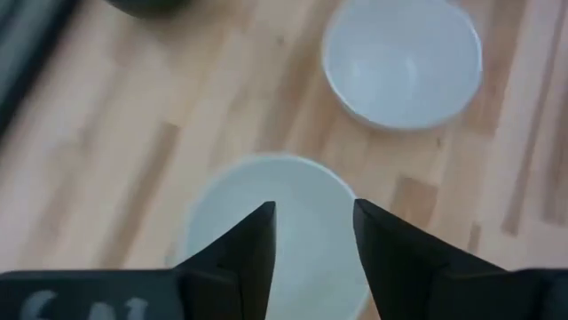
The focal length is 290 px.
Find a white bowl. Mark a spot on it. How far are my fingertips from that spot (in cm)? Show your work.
Where the fingertips would meet: at (313, 213), depth ≈ 11.0 cm
White bowl: at (403, 44), depth ≈ 33.8 cm
Ahead = object depth - fingertip depth = 33.8 - 11.0 = 22.8 cm
Right of the fingertips ≈ 12.8 cm
Down from the fingertips ≈ -15.9 cm
Distance = sqrt(ahead^2 + right^2 + down^2) = sqrt(22.8^2 + 12.8^2 + (-15.9)^2) = 30.6 cm
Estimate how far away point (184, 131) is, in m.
0.36
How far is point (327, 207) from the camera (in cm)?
26.3
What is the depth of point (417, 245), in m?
0.07
